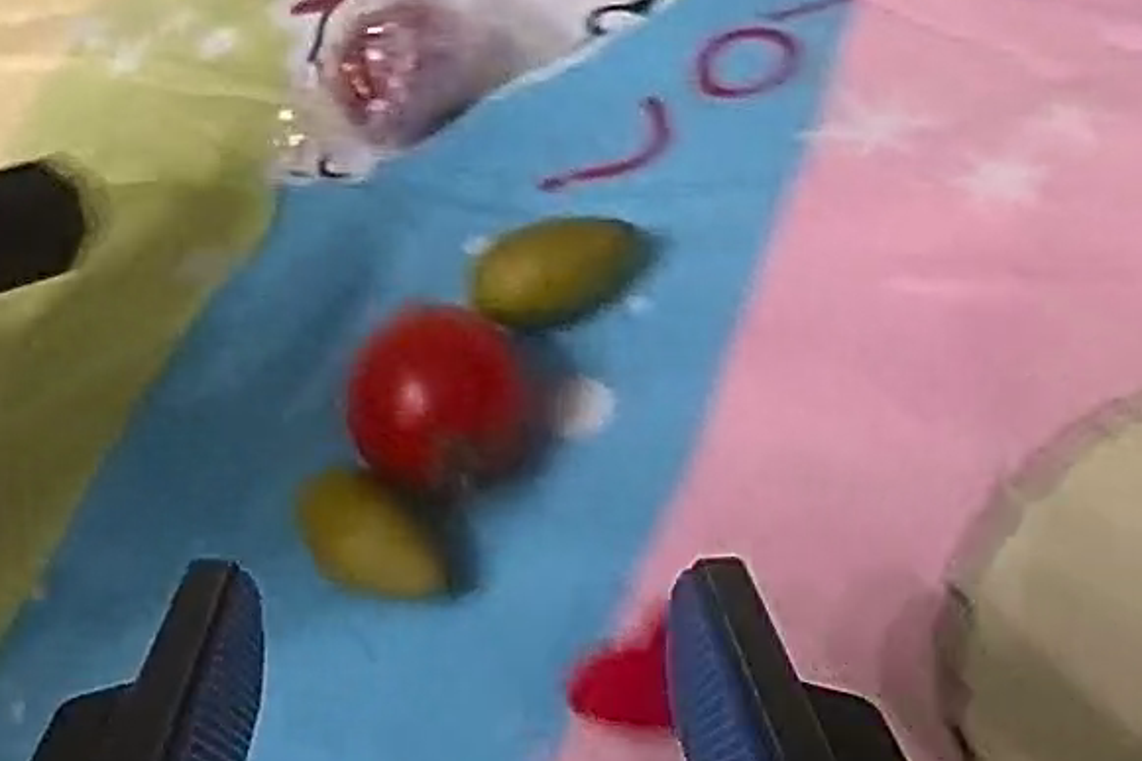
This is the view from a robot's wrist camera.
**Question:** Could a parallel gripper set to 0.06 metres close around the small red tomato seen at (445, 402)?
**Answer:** yes

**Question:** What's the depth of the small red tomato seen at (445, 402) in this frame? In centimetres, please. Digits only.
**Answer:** 19.7

